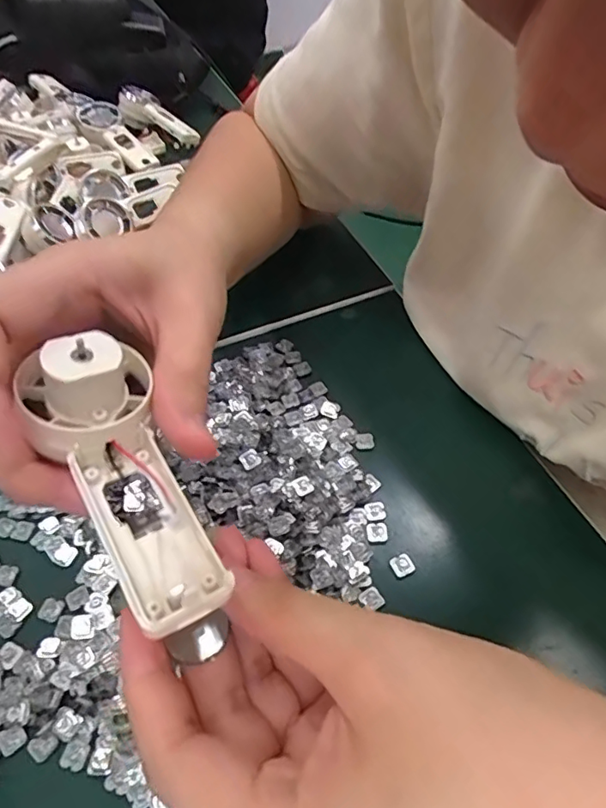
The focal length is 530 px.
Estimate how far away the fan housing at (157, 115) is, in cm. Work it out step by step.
Endpoints: (118, 98), (199, 135)
Physical size ≈ 8.9 cm
Size in the image = √((199 − 118)² + (135 − 98)²) = 89 px
Distance = focal length × physical size ÷ size in the image = 530 × 8.9 ÷ 89 = 53.0 cm
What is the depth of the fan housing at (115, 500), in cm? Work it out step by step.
Endpoints: (60, 337), (177, 633)
Physical size ≈ 8.8 cm
Size in the image = √((177 − 60)² + (633 − 337)²) = 318 px
Distance = focal length × physical size ÷ size in the image = 530 × 8.8 ÷ 318 = 14.7 cm
